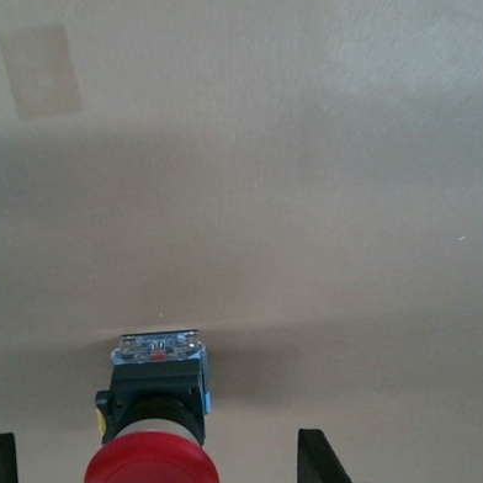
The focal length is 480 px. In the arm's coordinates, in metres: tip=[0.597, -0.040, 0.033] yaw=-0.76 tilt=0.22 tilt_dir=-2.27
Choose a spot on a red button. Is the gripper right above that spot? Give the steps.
Red button: at (153, 466)
Where the gripper would land: (159, 442)
Error right in the picture ≈ 0.000 m
Error up in the picture ≈ 0.014 m (measured in the arm's xy plane; from this camera angle, the point appears below the landing spot)
Picture right, in the arm's axes = (cos(yaw), sin(yaw)) = (cos(-0.76), sin(-0.76)) = (0.725, -0.689)
Picture up, in the arm's axes = (-sin(yaw), cos(yaw)) = (0.689, 0.725)
Move = error right * picture right + error up * picture up = 0.000 * (0.725, -0.689) + 0.014 * (0.689, 0.725) = (0.010, 0.010) m
Goal = tip + move = (0.597, -0.040) + (0.010, 0.010) = (0.607, -0.030) m
Distance to move = sqrt(0.010^2 + 0.010^2) = 0.014 m
Lined up (within 0.02 m)? 0.014 < 0.02, so yes
